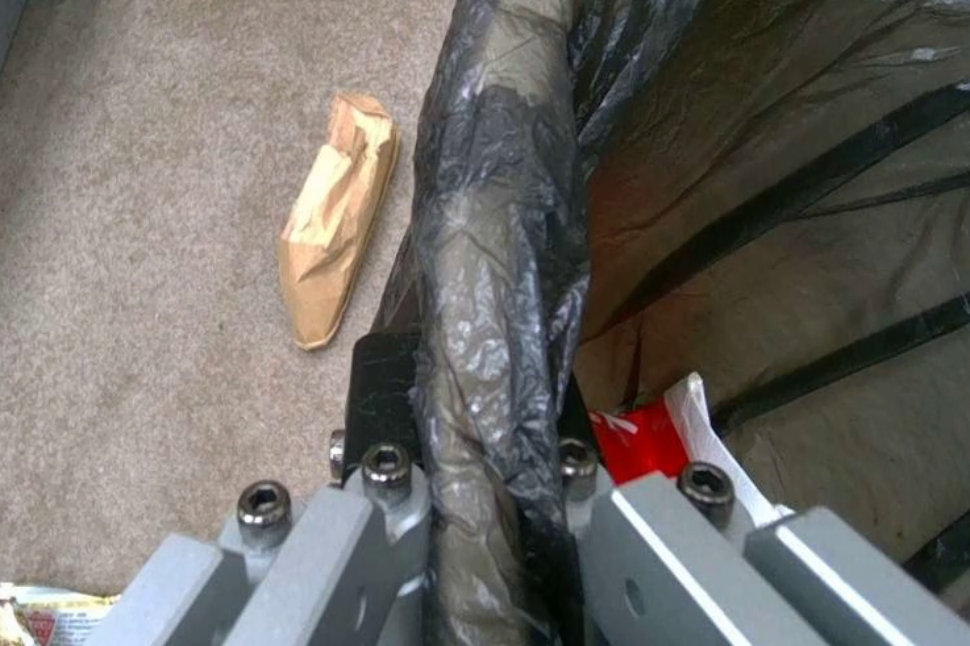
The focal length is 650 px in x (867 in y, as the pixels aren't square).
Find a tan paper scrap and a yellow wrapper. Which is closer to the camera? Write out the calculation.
Tan paper scrap: pixel (337, 215), depth ≈ 57.4 cm
Yellow wrapper: pixel (37, 634), depth ≈ 44.2 cm
Comparison: 44.2 < 57.4
Answer: yellow wrapper
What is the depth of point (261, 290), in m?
0.613
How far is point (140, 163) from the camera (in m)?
0.704
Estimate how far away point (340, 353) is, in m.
0.573
